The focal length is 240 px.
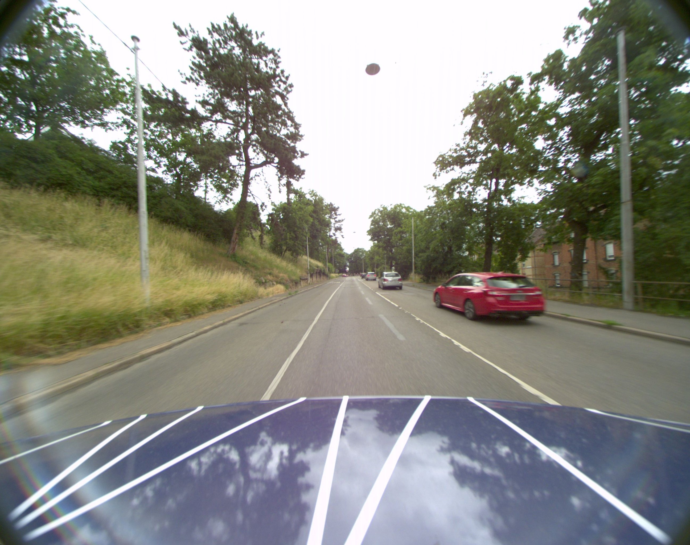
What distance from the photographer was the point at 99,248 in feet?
38.4

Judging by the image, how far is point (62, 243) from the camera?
10.6 metres

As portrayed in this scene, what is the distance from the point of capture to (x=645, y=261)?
762cm

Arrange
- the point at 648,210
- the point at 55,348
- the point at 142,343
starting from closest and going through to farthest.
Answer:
the point at 55,348, the point at 142,343, the point at 648,210

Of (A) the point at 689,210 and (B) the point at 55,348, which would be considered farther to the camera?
(A) the point at 689,210

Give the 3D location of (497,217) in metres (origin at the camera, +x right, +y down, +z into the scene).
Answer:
(10.13, -3.86, 16.23)

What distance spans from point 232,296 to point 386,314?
7.54 metres

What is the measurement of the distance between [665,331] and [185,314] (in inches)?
540

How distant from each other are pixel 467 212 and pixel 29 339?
2216 cm

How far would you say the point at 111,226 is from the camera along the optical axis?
46.6 ft

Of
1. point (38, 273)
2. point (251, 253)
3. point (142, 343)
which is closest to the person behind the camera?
point (142, 343)

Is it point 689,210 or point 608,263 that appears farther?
point 608,263

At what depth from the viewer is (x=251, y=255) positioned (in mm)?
25253

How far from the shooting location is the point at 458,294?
819cm

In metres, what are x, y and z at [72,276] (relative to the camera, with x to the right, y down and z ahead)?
(-8.63, 0.03, 7.65)

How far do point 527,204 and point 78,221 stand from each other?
91.5 feet

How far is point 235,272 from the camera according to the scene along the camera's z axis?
18975mm

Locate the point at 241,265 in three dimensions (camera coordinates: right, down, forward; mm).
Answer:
(-9127, -878, 21153)

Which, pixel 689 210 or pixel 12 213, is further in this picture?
pixel 12 213

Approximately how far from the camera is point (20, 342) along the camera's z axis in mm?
4415

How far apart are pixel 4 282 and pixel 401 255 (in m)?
42.4

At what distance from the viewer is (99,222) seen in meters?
13.9

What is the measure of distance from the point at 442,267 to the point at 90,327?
24350 mm
